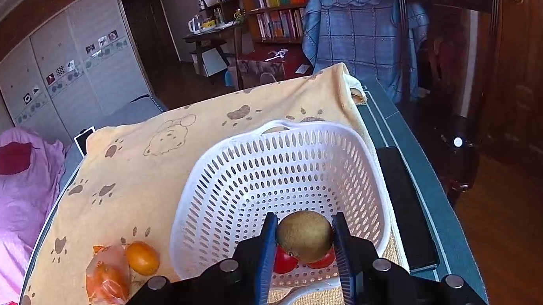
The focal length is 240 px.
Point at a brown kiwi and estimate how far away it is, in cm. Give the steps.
Location: (304, 234)
Edges: (281, 221), (329, 248)
Apparent span = √((329 − 281)² + (248 − 221)²) = 55 px
True span ≈ 2.7 cm
Distance from the camera = focal length × true span ÷ apparent span = 240 × 2.7 ÷ 55 = 11.8 cm
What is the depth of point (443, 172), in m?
0.62
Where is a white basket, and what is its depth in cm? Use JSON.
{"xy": [320, 167], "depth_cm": 26.3}
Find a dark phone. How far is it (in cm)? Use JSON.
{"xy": [420, 249], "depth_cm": 19.5}
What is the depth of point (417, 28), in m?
0.77
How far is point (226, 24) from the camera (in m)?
1.76
